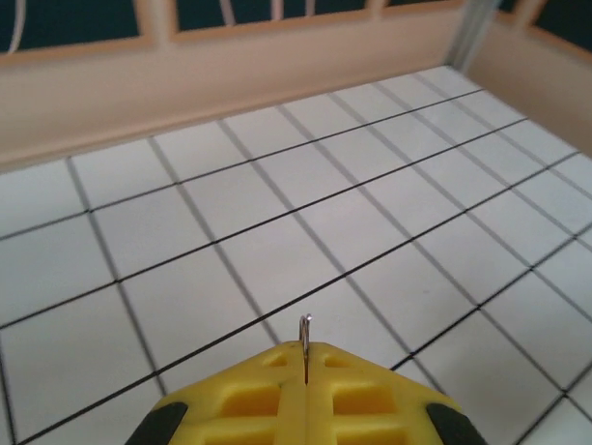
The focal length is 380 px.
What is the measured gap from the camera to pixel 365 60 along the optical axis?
67.5cm

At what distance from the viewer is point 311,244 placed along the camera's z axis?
42.0 cm

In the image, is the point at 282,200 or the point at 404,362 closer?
the point at 404,362

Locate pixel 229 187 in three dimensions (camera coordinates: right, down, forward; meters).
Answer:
(-0.080, -0.043, 0.462)

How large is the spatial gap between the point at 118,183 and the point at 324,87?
383mm

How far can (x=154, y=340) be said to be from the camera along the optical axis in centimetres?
32.9

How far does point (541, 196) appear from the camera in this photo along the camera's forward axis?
1.725ft

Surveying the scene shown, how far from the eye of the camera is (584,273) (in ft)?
1.45

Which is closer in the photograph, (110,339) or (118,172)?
(110,339)

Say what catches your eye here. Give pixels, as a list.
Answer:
- thin silver wire [305,329]

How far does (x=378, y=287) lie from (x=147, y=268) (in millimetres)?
233

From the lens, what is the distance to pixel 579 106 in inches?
25.50

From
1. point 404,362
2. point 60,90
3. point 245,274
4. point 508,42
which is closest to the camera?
point 404,362

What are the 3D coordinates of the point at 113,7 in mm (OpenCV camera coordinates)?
(-200, -235, 415)

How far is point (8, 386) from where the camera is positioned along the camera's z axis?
29.2cm

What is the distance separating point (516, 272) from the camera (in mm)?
429

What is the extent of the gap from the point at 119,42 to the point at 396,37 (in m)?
0.47

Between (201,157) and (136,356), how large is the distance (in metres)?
0.26
